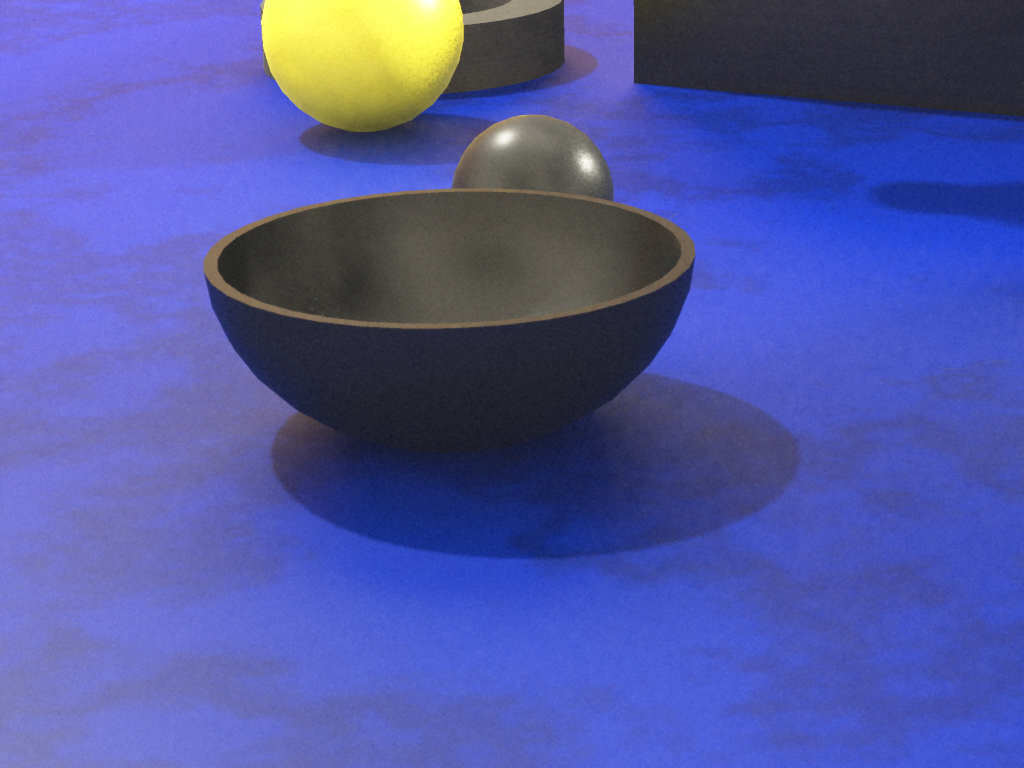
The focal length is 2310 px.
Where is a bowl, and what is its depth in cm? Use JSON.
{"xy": [451, 281], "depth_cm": 55.0}
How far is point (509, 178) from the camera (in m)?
0.59
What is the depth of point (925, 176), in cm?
70.2
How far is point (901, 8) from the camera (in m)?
0.78
